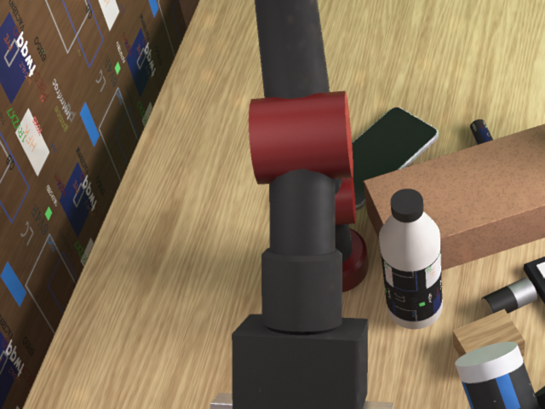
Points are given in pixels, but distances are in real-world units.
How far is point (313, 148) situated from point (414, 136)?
0.62 meters

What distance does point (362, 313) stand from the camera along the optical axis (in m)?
1.08

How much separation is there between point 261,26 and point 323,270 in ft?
0.54

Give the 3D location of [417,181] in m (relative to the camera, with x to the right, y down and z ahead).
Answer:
(0.156, -0.024, 1.104)

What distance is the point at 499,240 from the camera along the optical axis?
1087mm

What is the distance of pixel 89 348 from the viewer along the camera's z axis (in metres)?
1.11

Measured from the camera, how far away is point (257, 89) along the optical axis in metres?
1.31

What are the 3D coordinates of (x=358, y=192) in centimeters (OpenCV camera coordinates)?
(9.9, -1.3, 117.3)

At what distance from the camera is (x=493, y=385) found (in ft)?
2.84

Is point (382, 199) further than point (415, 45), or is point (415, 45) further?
point (415, 45)

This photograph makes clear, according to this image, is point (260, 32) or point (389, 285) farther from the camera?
point (389, 285)

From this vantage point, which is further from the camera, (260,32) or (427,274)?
(427,274)

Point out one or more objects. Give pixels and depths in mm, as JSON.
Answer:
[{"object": "phone", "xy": [388, 147], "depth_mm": 1208}, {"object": "bottle", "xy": [411, 262], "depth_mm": 968}]

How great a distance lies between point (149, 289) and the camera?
114.3 centimetres

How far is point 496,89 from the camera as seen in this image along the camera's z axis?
1.25 m

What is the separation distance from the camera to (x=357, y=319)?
669 mm

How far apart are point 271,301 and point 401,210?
0.33m

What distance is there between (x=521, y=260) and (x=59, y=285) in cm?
55.9
